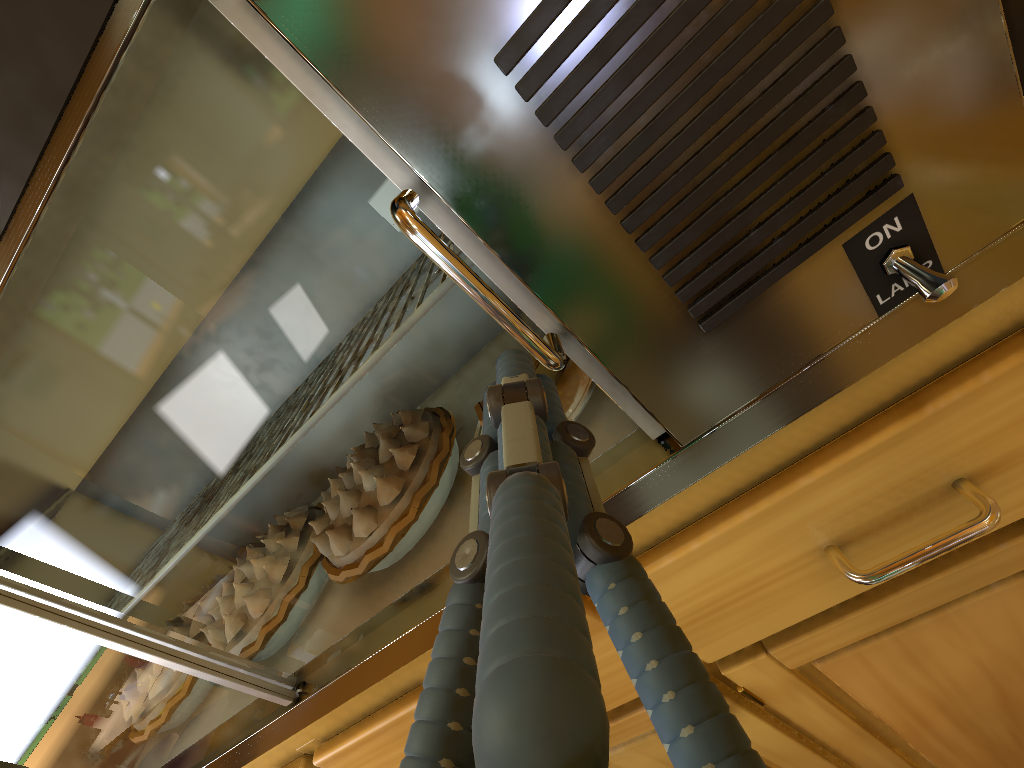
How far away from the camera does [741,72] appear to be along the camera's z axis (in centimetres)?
18.3

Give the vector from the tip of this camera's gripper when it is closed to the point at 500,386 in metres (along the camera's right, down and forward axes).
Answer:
(-0.007, -0.004, -0.036)

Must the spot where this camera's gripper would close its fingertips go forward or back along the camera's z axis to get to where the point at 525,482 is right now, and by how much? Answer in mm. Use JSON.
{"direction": "back", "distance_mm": 83}

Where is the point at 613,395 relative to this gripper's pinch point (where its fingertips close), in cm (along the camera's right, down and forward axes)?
(6.4, 0.3, 11.1)

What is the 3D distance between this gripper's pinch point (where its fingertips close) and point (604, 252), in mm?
94

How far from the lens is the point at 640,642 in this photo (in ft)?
0.315

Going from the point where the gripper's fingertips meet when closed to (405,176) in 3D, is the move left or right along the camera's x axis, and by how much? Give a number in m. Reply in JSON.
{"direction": "left", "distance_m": 0.055}

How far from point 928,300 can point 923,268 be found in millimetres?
16

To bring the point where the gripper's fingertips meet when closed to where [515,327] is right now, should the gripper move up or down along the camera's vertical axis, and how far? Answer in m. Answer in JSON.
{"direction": "up", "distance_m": 0.032}

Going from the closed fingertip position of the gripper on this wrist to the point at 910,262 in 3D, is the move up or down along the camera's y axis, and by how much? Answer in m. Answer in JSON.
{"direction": "up", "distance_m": 0.067}

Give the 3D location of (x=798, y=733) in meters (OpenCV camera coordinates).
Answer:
(0.369, 0.451, 0.559)

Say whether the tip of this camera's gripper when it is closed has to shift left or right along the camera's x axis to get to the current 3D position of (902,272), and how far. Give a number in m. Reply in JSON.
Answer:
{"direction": "right", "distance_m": 0.199}

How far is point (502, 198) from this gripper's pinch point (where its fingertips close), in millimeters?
96

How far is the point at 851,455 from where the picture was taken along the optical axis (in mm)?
291

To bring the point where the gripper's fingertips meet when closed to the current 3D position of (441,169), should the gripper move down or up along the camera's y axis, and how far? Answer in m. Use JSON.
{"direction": "up", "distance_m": 0.101}

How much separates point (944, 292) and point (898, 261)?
26 millimetres

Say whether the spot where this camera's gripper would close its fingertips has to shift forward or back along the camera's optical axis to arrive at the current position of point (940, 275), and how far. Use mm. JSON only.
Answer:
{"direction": "forward", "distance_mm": 36}

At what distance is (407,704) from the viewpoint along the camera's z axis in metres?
0.440

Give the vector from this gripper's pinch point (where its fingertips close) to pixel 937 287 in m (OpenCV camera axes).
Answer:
(0.203, -0.051, 0.034)
